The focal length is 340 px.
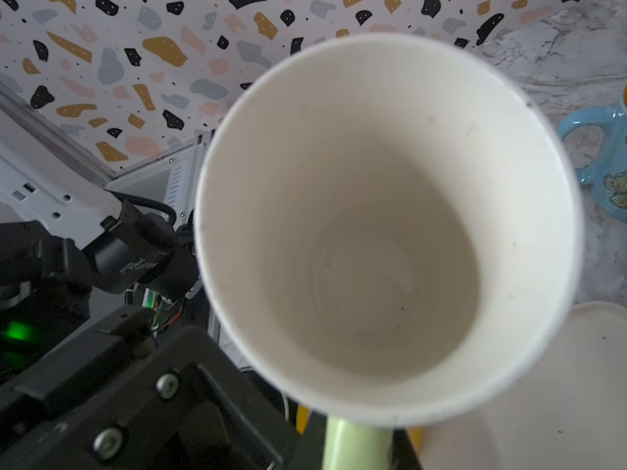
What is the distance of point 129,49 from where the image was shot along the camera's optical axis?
577mm

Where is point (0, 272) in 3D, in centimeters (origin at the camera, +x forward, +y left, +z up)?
(19.7, 15.9, -1.8)

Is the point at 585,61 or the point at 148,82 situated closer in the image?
the point at 585,61

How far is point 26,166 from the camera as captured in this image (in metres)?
0.33

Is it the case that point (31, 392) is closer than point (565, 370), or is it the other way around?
point (31, 392)

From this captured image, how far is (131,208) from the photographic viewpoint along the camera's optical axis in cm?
41.3

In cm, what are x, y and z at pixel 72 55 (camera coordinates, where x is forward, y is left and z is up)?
(58.2, 37.4, 26.7)

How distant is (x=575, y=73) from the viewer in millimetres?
411

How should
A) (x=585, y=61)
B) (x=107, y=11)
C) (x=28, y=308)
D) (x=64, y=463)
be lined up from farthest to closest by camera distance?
(x=107, y=11), (x=585, y=61), (x=28, y=308), (x=64, y=463)

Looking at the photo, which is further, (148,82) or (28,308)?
(148,82)

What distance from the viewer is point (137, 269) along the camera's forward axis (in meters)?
0.40

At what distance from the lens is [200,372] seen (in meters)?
0.13

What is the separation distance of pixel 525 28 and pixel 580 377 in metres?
0.48

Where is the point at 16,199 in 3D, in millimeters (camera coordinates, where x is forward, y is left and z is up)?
(338, 261, 30)

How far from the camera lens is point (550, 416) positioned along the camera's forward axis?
0.26 m

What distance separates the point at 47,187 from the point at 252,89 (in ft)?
1.14

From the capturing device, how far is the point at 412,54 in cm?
6.7

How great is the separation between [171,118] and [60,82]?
165 millimetres

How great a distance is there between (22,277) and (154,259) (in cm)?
21.0

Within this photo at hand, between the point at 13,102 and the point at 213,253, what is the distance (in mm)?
760

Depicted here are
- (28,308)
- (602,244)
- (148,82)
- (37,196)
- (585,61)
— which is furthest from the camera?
(148,82)

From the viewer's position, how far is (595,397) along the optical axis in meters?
0.25

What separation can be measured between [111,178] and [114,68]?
22.7 cm
